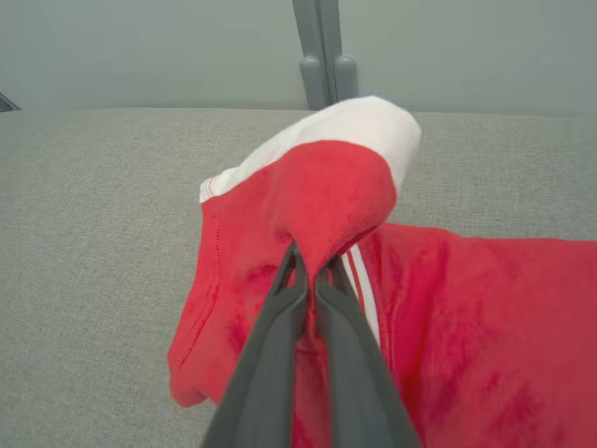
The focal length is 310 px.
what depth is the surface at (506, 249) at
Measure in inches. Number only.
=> 7.2
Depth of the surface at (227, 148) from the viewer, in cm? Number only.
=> 28.3
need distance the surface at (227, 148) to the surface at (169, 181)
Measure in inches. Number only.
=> 2.4
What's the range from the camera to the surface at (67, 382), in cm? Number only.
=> 22.0
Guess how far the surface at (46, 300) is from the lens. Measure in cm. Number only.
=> 25.4
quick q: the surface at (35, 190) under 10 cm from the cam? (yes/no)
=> No
